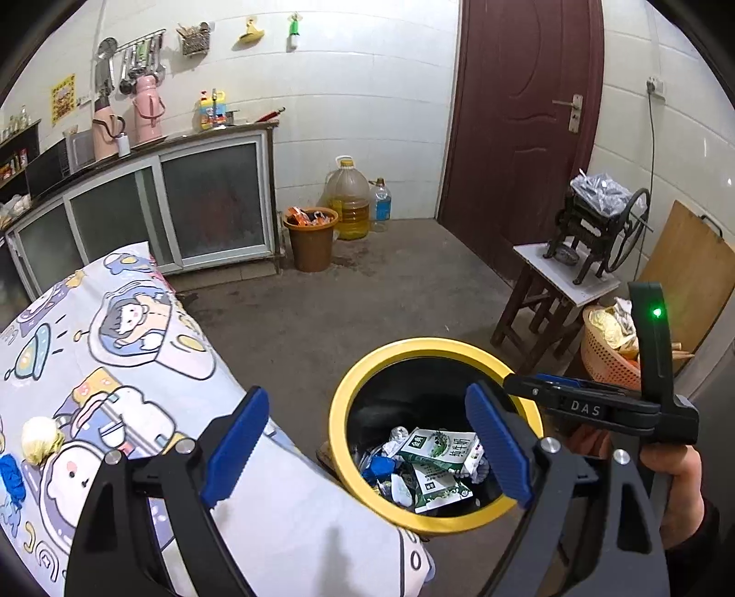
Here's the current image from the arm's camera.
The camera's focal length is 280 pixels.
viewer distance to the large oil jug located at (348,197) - 61.5 inches.
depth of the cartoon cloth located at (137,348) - 11.1 inches.
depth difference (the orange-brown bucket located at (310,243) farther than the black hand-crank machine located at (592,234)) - 26.3 inches.
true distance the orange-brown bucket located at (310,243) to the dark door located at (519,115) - 50.4 inches.
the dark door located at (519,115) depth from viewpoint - 40.3 inches.
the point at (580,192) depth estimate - 23.4 inches.
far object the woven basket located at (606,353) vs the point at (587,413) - The woven basket located at (606,353).
